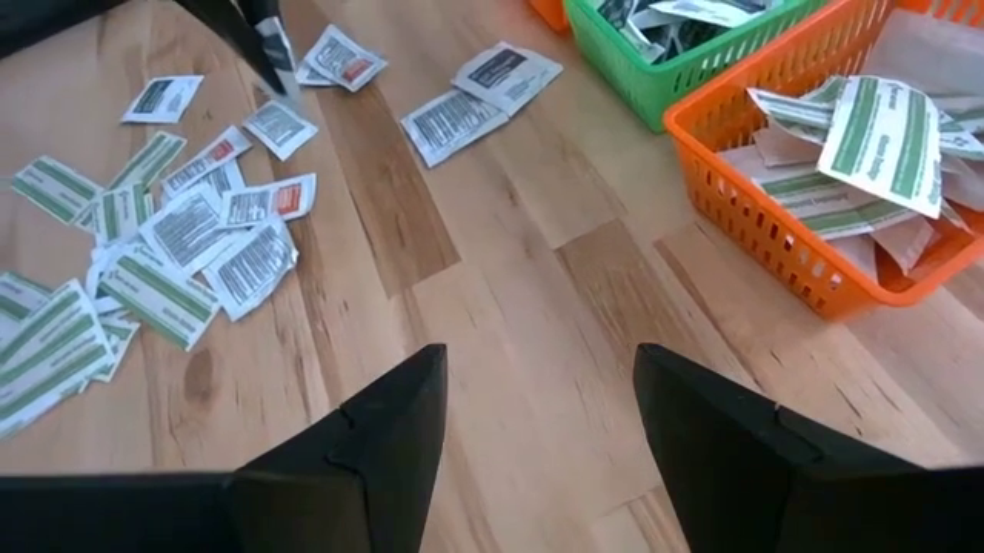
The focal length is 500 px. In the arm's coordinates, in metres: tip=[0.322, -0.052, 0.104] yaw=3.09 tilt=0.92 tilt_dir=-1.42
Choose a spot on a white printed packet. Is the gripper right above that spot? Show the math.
White printed packet: at (455, 117)
Going straight down, the gripper lands at: (594, 458)
Error right in the picture ≈ -0.067 m
Error up in the picture ≈ 0.203 m
Picture right, in the arm's axes = (cos(yaw), sin(yaw)) = (cos(3.09), sin(3.09)) = (-0.999, 0.052)
Picture up, in the arm's axes = (-sin(yaw), cos(yaw)) = (-0.052, -0.999)
Move = error right × picture right + error up × picture up = -0.067 × (-0.999, 0.052) + 0.203 × (-0.052, -0.999) = (0.056, -0.206) m
New position = tip + move = (0.322, -0.052) + (0.056, -0.206) = (0.378, -0.258) m
Length of the move = √(0.056² + (-0.206)²) = 0.213 m
Lined up (within 0.02 m)? 0.213 ≥ 0.02, so no
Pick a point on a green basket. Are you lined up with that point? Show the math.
Green basket: at (651, 85)
Going straight down, the gripper lands at: (594, 458)
Error right in the picture ≈ 0.044 m
Error up in the picture ≈ 0.152 m
Picture right, in the arm's axes = (cos(yaw), sin(yaw)) = (cos(3.09), sin(3.09)) = (-0.999, 0.052)
Picture up, in the arm's axes = (-sin(yaw), cos(yaw)) = (-0.052, -0.999)
Move = error right × picture right + error up × picture up = 0.044 × (-0.999, 0.052) + 0.152 × (-0.052, -0.999) = (-0.052, -0.150) m
New position = tip + move = (0.322, -0.052) + (-0.052, -0.150) = (0.270, -0.202) m
Length of the move = √((-0.052)² + (-0.150)²) = 0.159 m
Lined up (within 0.02 m)? 0.159 ≥ 0.02, so no
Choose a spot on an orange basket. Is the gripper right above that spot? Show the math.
Orange basket: at (821, 48)
Going straight down, the gripper lands at: (594, 458)
Error right in the picture ≈ 0.124 m
Error up in the picture ≈ 0.168 m
Picture right, in the arm's axes = (cos(yaw), sin(yaw)) = (cos(3.09), sin(3.09)) = (-0.999, 0.052)
Picture up, in the arm's axes = (-sin(yaw), cos(yaw)) = (-0.052, -0.999)
Move = error right × picture right + error up × picture up = 0.124 × (-0.999, 0.052) + 0.168 × (-0.052, -0.999) = (-0.133, -0.161) m
New position = tip + move = (0.322, -0.052) + (-0.133, -0.161) = (0.189, -0.213) m
Length of the move = √((-0.133)² + (-0.161)²) = 0.209 m
Lined up (within 0.02 m)? 0.209 ≥ 0.02, so no
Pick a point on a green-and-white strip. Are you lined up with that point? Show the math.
Green-and-white strip: at (162, 297)
Going straight down, the gripper lands at: (594, 458)
Error right in the picture ≈ -0.242 m
Error up in the picture ≈ 0.096 m
Picture right, in the arm's axes = (cos(yaw), sin(yaw)) = (cos(3.09), sin(3.09)) = (-0.999, 0.052)
Picture up, in the arm's axes = (-sin(yaw), cos(yaw)) = (-0.052, -0.999)
Move = error right × picture right + error up × picture up = -0.242 × (-0.999, 0.052) + 0.096 × (-0.052, -0.999) = (0.237, -0.108) m
New position = tip + move = (0.322, -0.052) + (0.237, -0.108) = (0.559, -0.160) m
Length of the move = √(0.237² + (-0.108)²) = 0.260 m
Lined up (within 0.02 m)? 0.260 ≥ 0.02, so no
